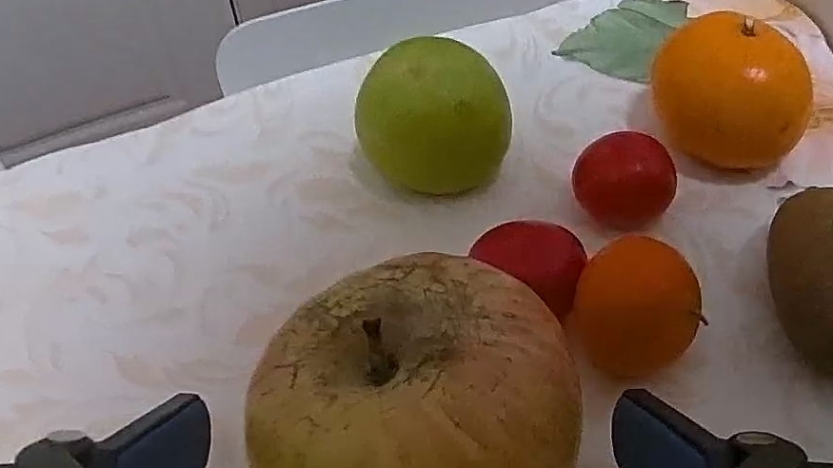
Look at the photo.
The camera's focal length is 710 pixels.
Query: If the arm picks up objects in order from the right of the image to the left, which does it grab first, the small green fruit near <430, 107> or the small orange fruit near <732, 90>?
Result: the small orange fruit
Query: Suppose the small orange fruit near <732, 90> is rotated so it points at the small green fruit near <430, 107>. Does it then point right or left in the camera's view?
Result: left
